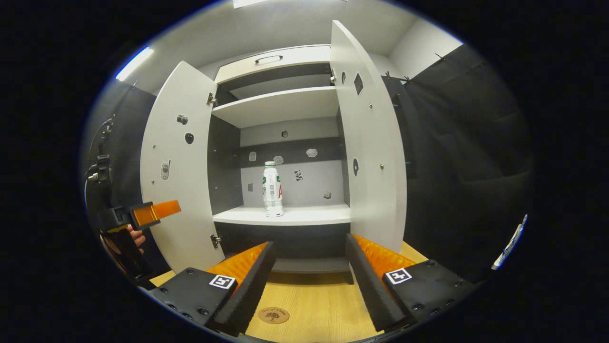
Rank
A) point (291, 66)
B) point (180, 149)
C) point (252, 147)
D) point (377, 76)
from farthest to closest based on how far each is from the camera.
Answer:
point (252, 147) → point (291, 66) → point (180, 149) → point (377, 76)

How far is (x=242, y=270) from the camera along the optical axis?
3.30 inches

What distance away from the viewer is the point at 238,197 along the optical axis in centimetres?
73.1

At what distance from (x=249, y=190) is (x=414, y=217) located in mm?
1143

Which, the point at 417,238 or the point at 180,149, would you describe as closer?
the point at 180,149

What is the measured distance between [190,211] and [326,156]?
691 millimetres

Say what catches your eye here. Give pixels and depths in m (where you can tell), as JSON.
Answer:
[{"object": "handle", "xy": [268, 59]}, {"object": "round wooden coaster", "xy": [273, 315]}, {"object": "wooden tabletop", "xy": [309, 305]}, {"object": "shelf", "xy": [304, 215], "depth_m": 0.561}, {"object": "bottle", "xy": [272, 189], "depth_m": 0.554}]

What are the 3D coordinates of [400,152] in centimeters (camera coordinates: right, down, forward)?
(12.0, -3.2, 16.3)

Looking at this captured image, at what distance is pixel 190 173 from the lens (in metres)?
0.377

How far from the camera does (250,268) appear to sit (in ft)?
0.292

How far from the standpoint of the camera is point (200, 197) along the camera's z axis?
1.384 feet

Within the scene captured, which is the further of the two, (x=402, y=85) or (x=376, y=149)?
(x=402, y=85)

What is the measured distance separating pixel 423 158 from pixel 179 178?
1337 millimetres

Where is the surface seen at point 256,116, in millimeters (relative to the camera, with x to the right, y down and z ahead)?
(-216, -295, 611)

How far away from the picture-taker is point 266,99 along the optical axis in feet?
1.501

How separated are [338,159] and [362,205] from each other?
0.502 meters

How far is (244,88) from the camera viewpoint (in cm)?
56.3

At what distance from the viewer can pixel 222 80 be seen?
17.69 inches
